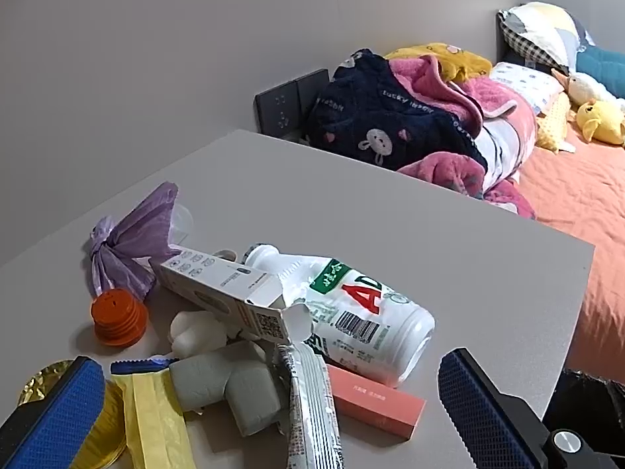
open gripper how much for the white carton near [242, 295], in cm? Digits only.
3.6
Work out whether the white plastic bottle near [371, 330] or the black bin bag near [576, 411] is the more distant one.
black bin bag
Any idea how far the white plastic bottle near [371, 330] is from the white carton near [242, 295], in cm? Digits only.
7.8
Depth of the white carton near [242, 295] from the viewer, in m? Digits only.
0.233
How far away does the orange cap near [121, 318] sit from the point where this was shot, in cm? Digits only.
27.3
